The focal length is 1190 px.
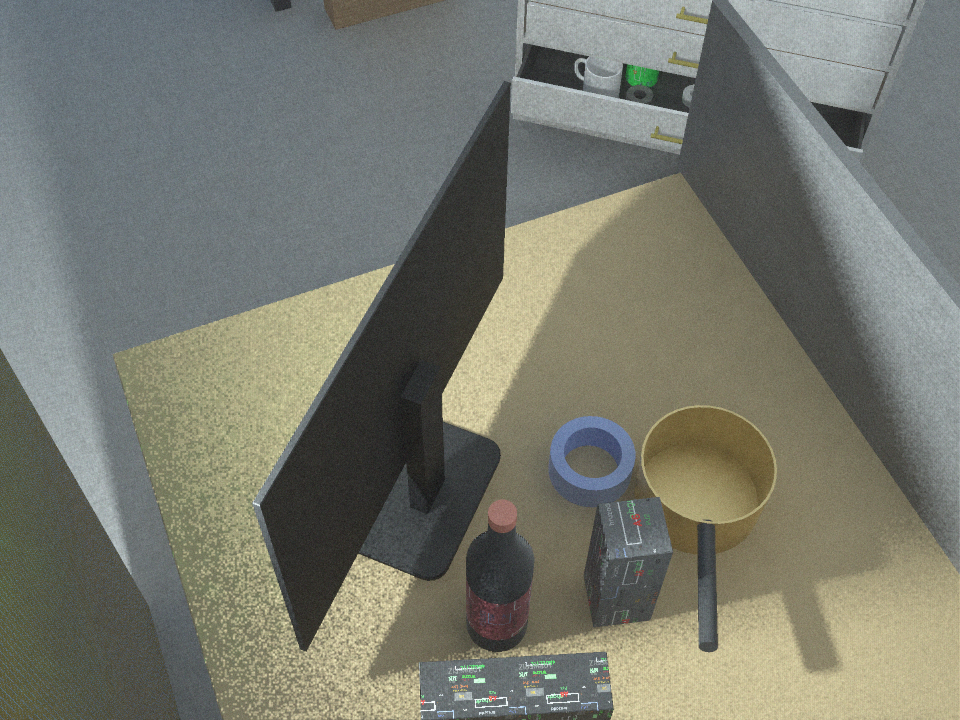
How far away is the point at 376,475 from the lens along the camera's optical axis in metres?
1.348

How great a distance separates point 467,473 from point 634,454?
0.222 m

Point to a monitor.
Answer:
(397, 406)

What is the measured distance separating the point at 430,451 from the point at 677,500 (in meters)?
0.352

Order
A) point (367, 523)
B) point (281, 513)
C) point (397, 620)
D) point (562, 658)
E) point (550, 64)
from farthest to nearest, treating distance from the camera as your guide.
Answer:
point (550, 64) > point (397, 620) > point (367, 523) > point (562, 658) > point (281, 513)

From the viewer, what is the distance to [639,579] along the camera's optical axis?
1.362 meters

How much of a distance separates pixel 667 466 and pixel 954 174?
1.829 metres

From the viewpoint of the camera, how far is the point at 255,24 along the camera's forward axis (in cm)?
332.3

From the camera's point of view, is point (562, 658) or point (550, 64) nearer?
point (562, 658)

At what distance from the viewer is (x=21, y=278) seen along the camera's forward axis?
9.237ft

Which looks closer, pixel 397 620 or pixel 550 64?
pixel 397 620

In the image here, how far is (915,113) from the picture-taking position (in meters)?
3.148

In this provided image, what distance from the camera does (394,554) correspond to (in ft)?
4.962

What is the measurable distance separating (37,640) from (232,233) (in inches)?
71.04

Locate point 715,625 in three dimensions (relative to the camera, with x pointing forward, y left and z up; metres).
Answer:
(1.348, -0.267, -0.301)

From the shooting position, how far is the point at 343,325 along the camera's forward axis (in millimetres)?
1725

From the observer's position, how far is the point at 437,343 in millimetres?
1406

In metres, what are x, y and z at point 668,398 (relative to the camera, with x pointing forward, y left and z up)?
(1.659, -0.263, -0.054)
